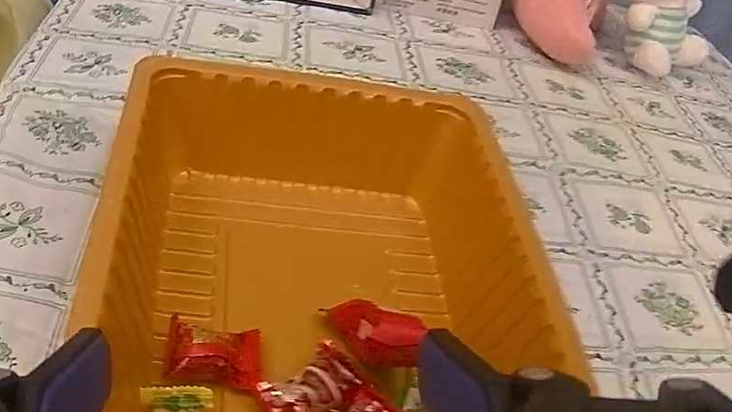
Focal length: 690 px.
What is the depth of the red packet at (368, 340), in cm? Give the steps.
Physical size ≈ 2.7 cm
Endpoints: (362, 361), (380, 307)
Apparent size = √((380 − 362)² + (361 − 307)²) = 57 px
Distance = focal length × physical size ÷ apparent size = 690 × 2.7 ÷ 57 = 32.7 cm
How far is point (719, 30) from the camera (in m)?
0.88
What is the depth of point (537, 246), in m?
0.33
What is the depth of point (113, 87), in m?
0.49
